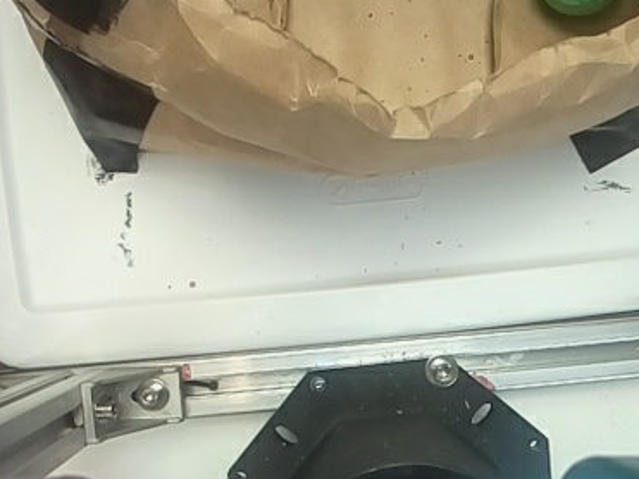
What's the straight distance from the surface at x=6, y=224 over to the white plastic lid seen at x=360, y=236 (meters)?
0.170m
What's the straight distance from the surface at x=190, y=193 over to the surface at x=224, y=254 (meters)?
0.032m
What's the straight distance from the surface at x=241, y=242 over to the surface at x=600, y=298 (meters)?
0.164m
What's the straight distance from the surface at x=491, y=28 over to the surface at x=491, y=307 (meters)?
0.119m
